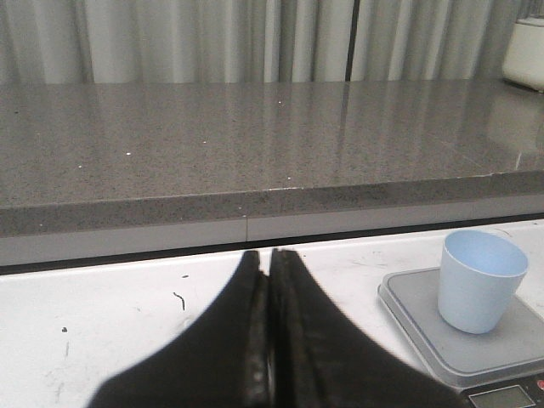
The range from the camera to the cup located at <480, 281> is 15 inches.
